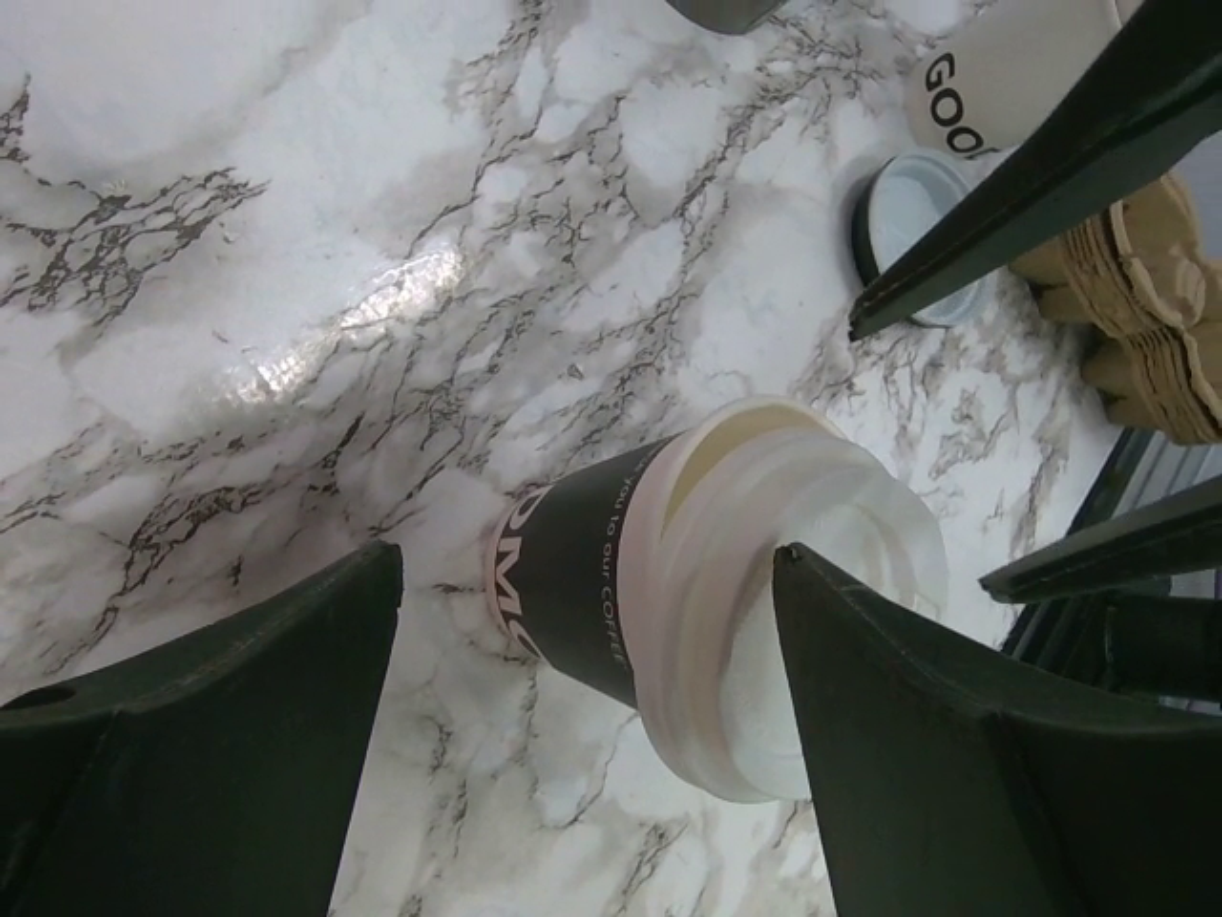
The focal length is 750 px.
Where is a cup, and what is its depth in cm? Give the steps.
Position in the image: (631, 572)
Edge pixels: (620, 700), (837, 434)
Span in pixels = sqrt((837 - 620)^2 + (700 - 434)^2) = 343 px
True span ≈ 8.1 cm
Depth = focal length * true span / span in pixels = 750 * 8.1 / 343 = 17.7 cm
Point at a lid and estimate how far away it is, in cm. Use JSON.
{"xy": [919, 186], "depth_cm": 40.1}
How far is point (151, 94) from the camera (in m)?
0.208
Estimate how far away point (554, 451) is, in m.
0.273
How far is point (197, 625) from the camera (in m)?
0.204
